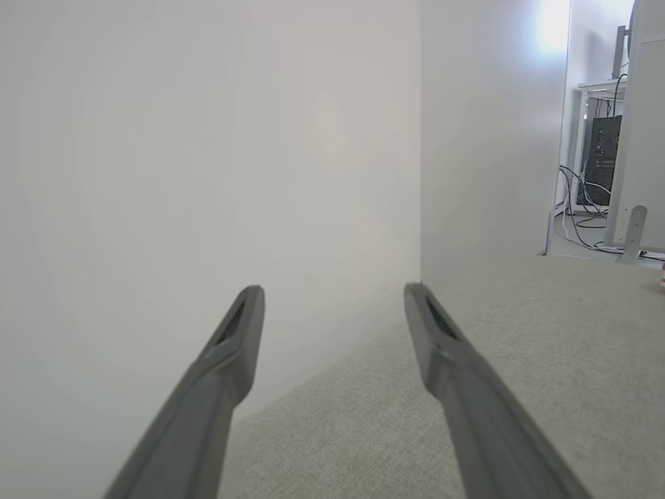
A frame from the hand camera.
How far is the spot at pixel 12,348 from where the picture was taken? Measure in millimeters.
Looks like 253 millimeters.
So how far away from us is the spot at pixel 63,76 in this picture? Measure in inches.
Estimated at 9.1 inches.
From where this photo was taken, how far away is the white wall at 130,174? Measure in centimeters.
Depth: 27.8 centimeters.
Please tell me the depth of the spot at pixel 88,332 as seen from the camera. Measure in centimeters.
The camera is 28.5 centimeters from the spot at pixel 88,332.
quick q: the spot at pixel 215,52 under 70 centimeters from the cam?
Yes.
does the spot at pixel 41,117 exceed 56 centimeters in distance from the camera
No.
